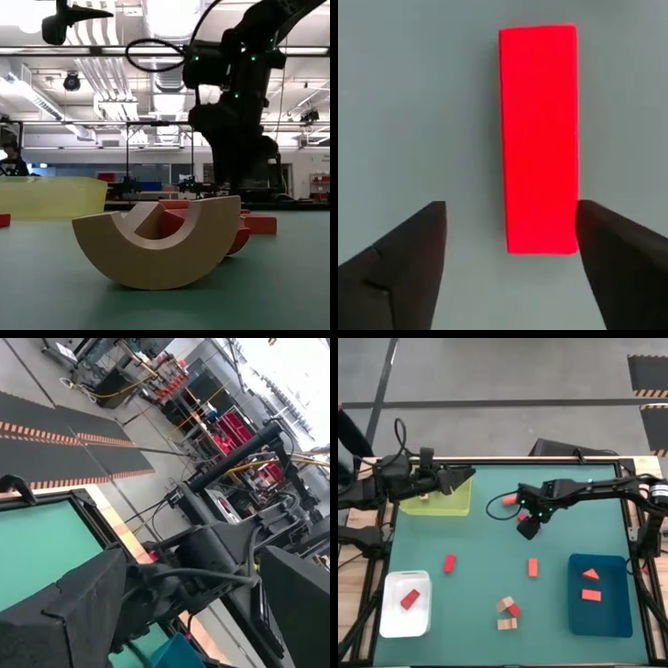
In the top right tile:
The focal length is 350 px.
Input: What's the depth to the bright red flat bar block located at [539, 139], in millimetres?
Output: around 143 millimetres
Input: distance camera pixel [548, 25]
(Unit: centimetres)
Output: around 13.7 centimetres
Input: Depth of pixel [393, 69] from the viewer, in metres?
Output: around 0.158 metres
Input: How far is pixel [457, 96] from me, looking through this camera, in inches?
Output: around 6.2 inches
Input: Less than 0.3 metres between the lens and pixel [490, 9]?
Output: yes
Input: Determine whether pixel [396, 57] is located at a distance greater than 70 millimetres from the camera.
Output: yes
